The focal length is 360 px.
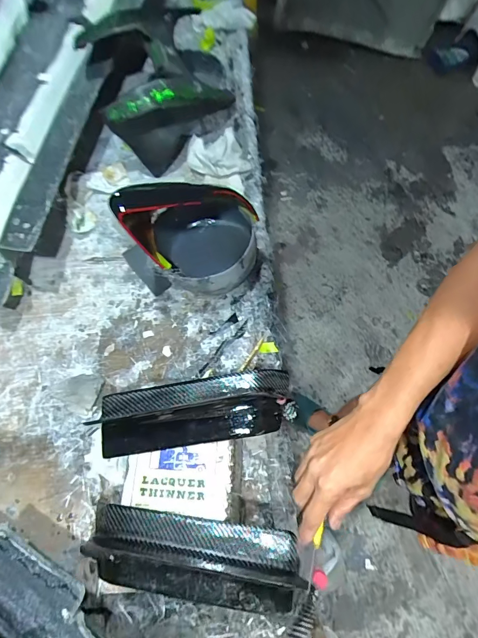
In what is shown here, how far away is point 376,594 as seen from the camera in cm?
113.8

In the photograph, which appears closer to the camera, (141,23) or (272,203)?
(141,23)

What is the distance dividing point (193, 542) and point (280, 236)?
47.63 inches

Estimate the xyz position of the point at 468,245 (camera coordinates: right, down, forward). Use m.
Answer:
(0.945, -0.301, 1.497)

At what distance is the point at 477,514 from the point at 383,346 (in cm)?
105.2

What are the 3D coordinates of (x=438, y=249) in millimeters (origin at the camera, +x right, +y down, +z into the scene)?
(797, -279, 1450)

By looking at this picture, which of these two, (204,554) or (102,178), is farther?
(102,178)

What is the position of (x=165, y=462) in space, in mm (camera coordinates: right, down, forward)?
(-103, 202, 513)

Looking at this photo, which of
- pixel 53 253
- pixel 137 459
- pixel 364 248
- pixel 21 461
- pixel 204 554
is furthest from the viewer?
pixel 364 248

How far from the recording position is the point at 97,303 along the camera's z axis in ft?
2.316

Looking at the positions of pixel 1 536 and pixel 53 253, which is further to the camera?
pixel 53 253

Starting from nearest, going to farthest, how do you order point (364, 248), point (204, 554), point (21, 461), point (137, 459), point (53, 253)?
1. point (204, 554)
2. point (137, 459)
3. point (21, 461)
4. point (53, 253)
5. point (364, 248)

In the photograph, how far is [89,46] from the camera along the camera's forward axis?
627mm

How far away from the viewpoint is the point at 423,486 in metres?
0.546

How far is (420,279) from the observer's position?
4.678 ft

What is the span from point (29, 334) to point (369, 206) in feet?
4.536

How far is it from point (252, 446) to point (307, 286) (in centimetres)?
94.6

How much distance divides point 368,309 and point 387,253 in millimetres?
244

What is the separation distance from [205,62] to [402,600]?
1.583 metres

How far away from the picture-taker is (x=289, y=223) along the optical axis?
1529 millimetres

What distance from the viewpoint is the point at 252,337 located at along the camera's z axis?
26.02 inches

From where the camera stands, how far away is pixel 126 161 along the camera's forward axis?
795 mm

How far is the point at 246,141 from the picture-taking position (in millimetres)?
785
